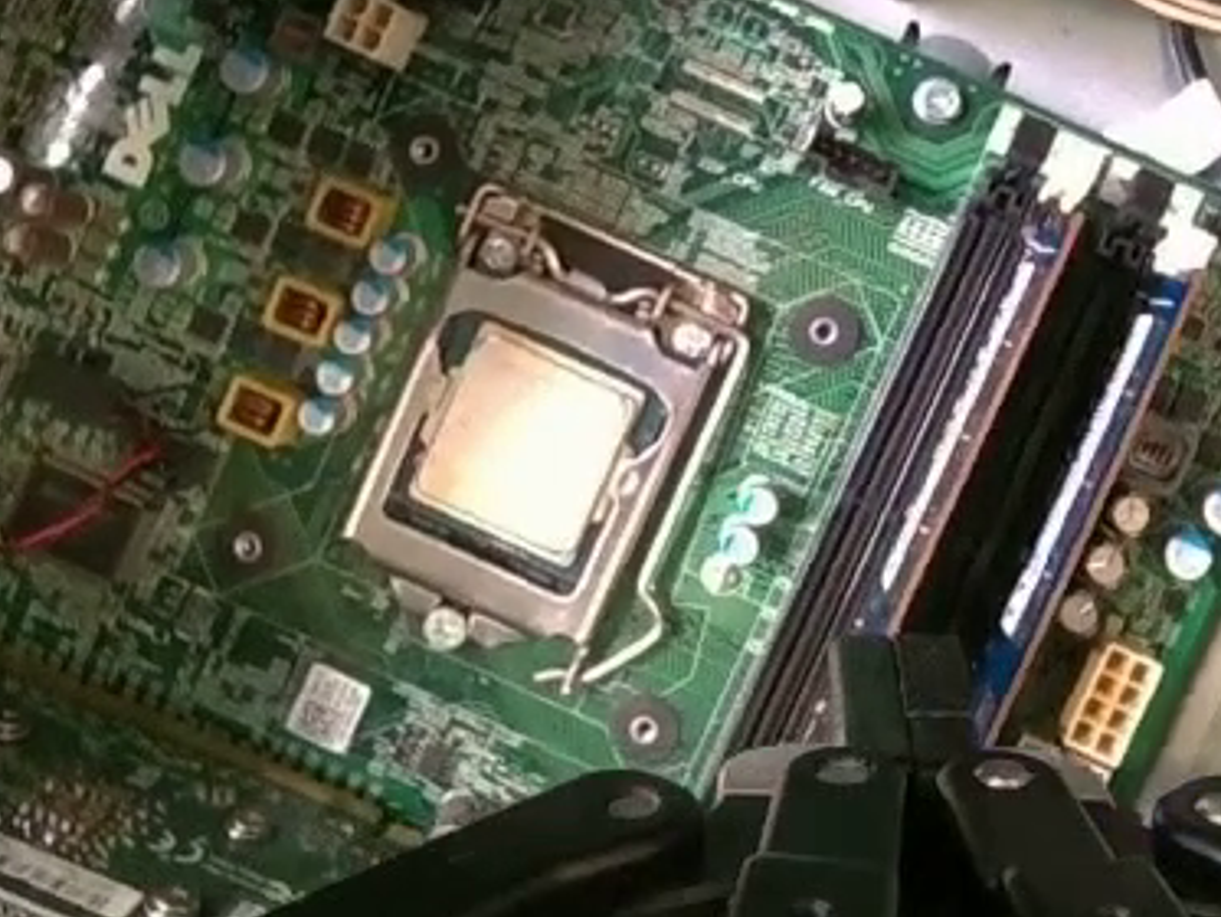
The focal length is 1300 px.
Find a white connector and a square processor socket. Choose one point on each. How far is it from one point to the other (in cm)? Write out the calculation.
White connector: pixel (1114, 699), depth: about 21.0 cm
Square processor socket: pixel (531, 440), depth: about 21.7 cm
Difference across the image: about 10.5 cm
Depth difference = 21.7 - 21.0 = 0.7 cm
Distance = sqrt(difference across the image^2 + depth difference^2) = sqrt(10.5^2 + 0.7^2) = 10.5 cm
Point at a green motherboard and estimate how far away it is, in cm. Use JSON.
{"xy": [237, 80], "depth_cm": 21.4}
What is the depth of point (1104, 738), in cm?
21.4
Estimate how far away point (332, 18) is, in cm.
21.0
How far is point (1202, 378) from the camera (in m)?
0.221
